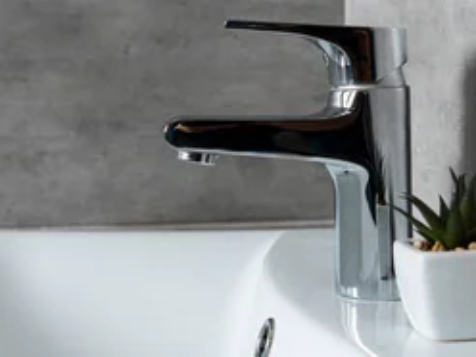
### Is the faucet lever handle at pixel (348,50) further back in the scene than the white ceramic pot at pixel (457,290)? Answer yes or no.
yes

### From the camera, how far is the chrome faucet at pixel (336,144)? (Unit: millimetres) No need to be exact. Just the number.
1002

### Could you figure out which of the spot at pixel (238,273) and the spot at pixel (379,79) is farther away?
spot at pixel (238,273)

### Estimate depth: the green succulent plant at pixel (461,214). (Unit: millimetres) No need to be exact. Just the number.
875

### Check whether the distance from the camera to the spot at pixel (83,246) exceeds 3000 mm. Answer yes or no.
no

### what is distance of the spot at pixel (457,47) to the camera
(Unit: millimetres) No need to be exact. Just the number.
1030

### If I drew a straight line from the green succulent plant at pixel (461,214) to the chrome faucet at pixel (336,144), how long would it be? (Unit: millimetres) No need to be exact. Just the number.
142

